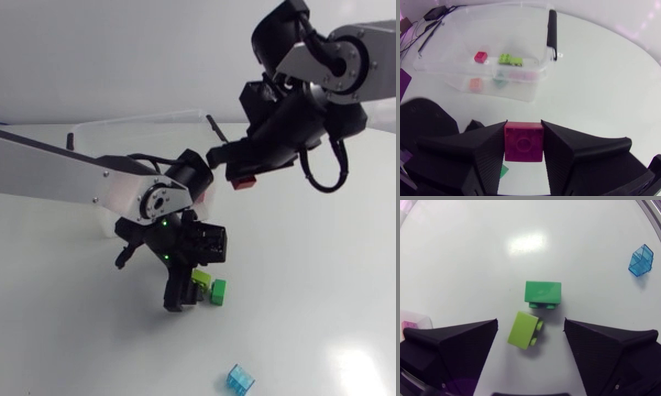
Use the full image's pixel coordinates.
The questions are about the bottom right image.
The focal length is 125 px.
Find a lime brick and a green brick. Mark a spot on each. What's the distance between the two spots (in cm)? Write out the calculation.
Lime brick: at (524, 330), depth ≈ 10.5 cm
Green brick: at (544, 294), depth ≈ 10.5 cm
Gap in the image plane ≈ 3.6 cm
Depth gap = 10.5 - 10.5 = 0.0 cm
Straight-line distance = √(gap in the image plane² + depth gap²) = √(3.6² + 0.0²) = 3.6 cm
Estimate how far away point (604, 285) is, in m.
0.13
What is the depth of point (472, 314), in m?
0.15
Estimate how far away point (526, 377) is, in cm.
12.2
